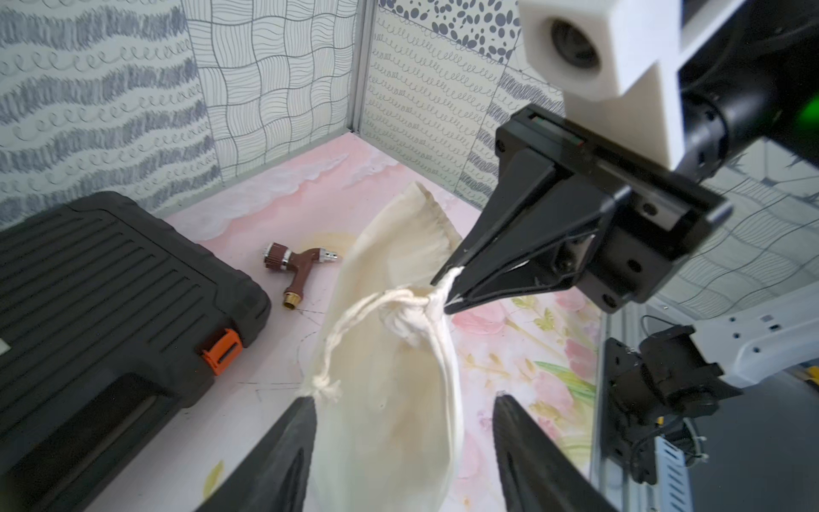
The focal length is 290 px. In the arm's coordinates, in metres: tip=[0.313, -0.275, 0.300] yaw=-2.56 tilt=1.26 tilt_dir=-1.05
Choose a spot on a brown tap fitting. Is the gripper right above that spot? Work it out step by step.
Brown tap fitting: pixel (280, 258)
Where the gripper would land: (353, 508)
Offset right in the picture ~ -0.145 m
Offset up in the picture ~ 0.265 m
Picture right, in the arm's axes = (cos(yaw), sin(yaw)) = (cos(-2.56), sin(-2.56)) = (-0.836, -0.549)
Picture up, in the arm's axes = (-sin(yaw), cos(yaw)) = (0.549, -0.836)
Move = offset right * picture right + offset up * picture up = -0.145 * (-0.836, -0.549) + 0.265 * (0.549, -0.836) = (0.267, -0.142) m
Goal = tip + move = (0.313, -0.275) + (0.267, -0.142) = (0.580, -0.417) m
Length of the move = sqrt(0.267**2 + (-0.142)**2) = 0.302 m
Lined up (within 0.02 m)? 0.302 >= 0.02, so no
